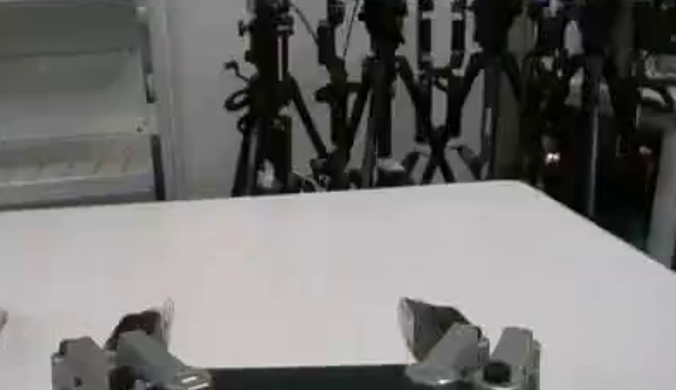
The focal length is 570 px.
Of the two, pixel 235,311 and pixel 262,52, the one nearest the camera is pixel 235,311.
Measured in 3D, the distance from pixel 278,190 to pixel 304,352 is 30.7 inches.
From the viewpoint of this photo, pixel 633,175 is 54.8 inches away.
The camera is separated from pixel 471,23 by 59.7 inches.
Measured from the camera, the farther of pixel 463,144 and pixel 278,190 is pixel 463,144.
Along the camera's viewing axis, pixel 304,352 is 16.3 inches out.
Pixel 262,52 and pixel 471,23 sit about 24.2 inches from each other.
